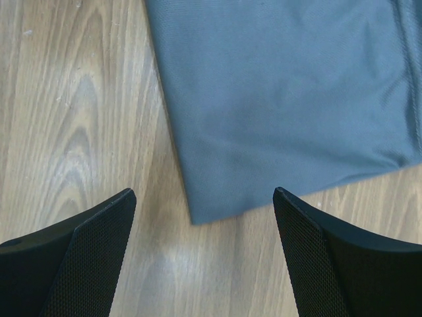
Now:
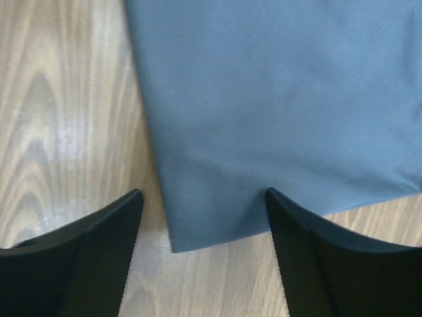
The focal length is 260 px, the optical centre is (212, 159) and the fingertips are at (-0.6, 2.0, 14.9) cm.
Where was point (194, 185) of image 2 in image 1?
[208, 164]
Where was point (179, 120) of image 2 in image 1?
[194, 111]
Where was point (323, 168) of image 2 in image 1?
[313, 149]
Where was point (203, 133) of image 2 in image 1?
[213, 121]
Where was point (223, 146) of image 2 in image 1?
[229, 131]
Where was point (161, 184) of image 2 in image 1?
[180, 163]
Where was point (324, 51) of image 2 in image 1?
[303, 56]
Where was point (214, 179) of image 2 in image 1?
[224, 158]
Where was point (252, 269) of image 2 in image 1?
[258, 238]
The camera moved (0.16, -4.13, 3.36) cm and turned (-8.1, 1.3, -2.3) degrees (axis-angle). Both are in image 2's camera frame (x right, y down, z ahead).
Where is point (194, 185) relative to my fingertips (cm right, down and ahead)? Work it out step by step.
Same point in image 1: (208, 164)
Lens distortion: small
With the camera's turn undone = (208, 164) rotated by (8.1, -1.3, 2.3) degrees = (203, 127)
Parallax in y = 127 - 185 = -58 px
Pixels from centre = 127 - 159 = -32 px
Depth = (focal length * move down - pixels from centre * move ahead) / parallax = (260 * (-4.13) - (-32) * 3.36) / (-58) = (-1073.8 - (-107.52)) / (-58) = -966.28 / (-58) = 16.7 cm
Right of the camera = (x - centre x) * depth / focal length = (194 - 212) * 16.7 / 260 = -1.2 cm
Down from the camera = (y - centre y) * depth / focal length = (185 - 159) * 16.7 / 260 = 1.7 cm
From the fingertips = (right, down, depth) - fingertips = (-1.2, 1.7, 16.7) - (-0.6, 2.0, 14.9) = (-0.6, -0.3, 1.8) cm
Between the fingers? maybe
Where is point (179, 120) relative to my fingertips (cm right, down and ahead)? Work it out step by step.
Same point in image 1: (194, 111)
Lens distortion: small
With the camera's turn undone = (194, 111) rotated by (8.1, -1.3, 2.3) degrees = (190, 71)
Parallax in y = 71 - 120 = -49 px
Pixels from centre = 71 - 159 = -88 px
Depth = (focal length * move down - pixels from centre * move ahead) / parallax = (260 * (-4.13) - (-88) * 3.36) / (-49) = (-1073.8 - (-295.68)) / (-49) = -778.12 / (-49) = 15.9 cm
Right of the camera = (x - centre x) * depth / focal length = (179 - 212) * 15.9 / 260 = -2.0 cm
Down from the camera = (y - centre y) * depth / focal length = (120 - 159) * 15.9 / 260 = -2.4 cm
From the fingertips = (right, down, depth) - fingertips = (-2.0, -2.4, 15.9) - (-0.6, 2.0, 14.9) = (-1.4, -4.4, 1.0) cm
Between the fingers? no
